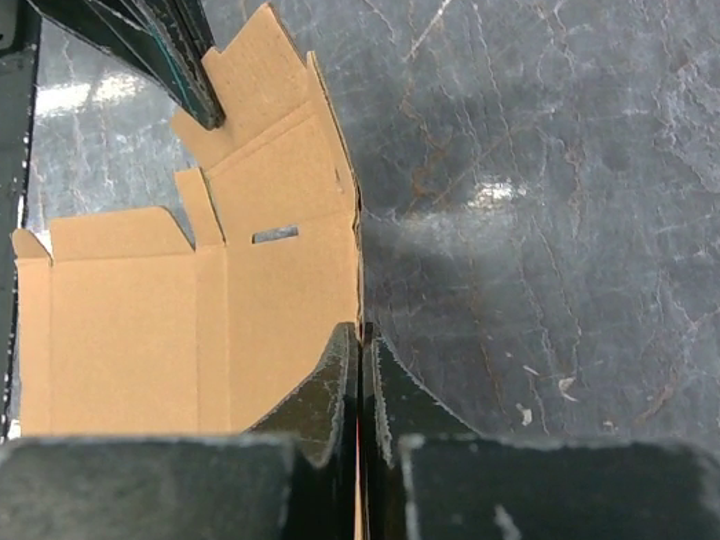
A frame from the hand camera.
Where along the depth axis is point x=382, y=409, counting from the camera?
approx. 3.5 inches

What margin of depth does point x=660, y=88 have over point x=273, y=455?
approx. 9.2 inches

Of point x=170, y=471 and point x=215, y=132, which one is farther from the camera?
point x=215, y=132

Quick one: point x=112, y=135 nearer the lens than point x=347, y=382? Return a boolean.
false

Please give distance of point x=273, y=455 from point x=215, y=132.
approx. 8.2 inches

